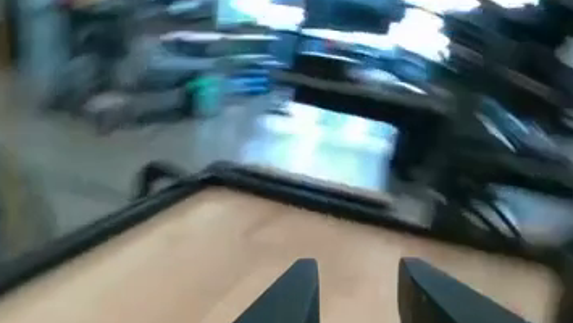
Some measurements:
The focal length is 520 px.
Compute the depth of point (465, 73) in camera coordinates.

Point (465, 73) sits about 50.4 cm away.

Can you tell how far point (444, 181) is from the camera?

I'd estimate 74.4 cm.

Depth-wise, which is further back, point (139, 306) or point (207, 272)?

It's point (207, 272).

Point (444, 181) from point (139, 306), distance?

Close to 46.0 cm.

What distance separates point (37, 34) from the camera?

It's 429.9 cm away.

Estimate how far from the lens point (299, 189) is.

That's 84.4 cm.

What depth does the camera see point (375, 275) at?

61.0 cm.

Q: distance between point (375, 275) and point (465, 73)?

They're about 25.3 cm apart.

